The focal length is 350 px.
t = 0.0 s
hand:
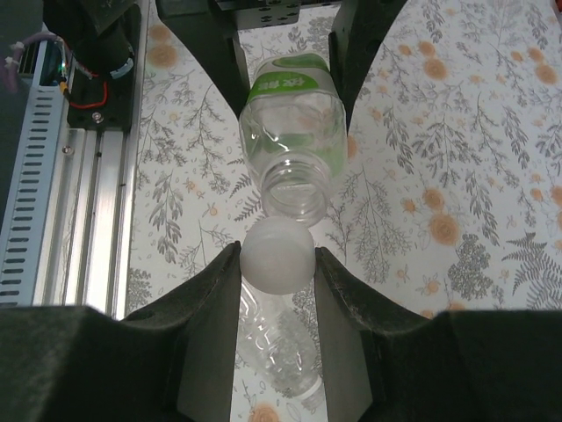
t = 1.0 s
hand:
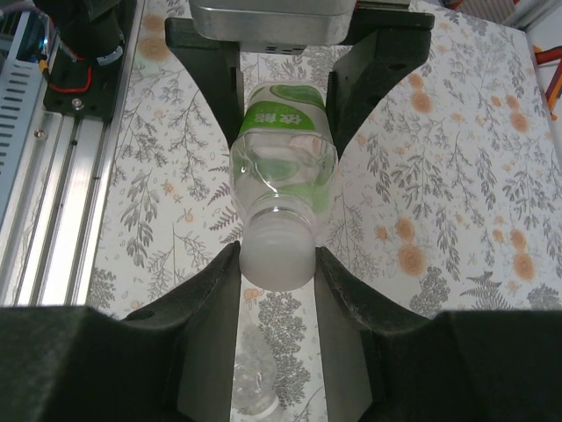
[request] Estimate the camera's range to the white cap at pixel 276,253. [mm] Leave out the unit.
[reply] 136
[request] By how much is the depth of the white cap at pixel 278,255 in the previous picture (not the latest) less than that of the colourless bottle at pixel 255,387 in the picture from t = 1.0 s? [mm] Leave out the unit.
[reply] 222
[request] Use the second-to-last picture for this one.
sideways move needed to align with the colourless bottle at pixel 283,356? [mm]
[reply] 2 right
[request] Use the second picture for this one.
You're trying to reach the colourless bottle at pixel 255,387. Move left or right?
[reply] left
